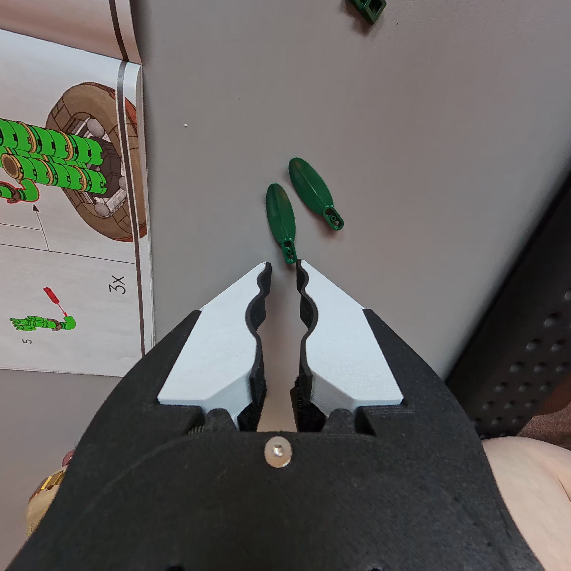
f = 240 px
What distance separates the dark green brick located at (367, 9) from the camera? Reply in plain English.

About 10.3 centimetres.

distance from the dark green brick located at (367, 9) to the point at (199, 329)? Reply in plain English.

Around 15.1 centimetres, point to point.

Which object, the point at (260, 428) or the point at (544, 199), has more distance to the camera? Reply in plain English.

The point at (260, 428) is deeper.

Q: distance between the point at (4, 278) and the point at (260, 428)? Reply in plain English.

approx 21.9 centimetres

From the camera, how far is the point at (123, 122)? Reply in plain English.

It's 11.2 centimetres away.

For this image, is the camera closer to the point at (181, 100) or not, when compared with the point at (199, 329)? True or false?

false

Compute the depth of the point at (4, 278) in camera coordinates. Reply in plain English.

About 14.5 centimetres.

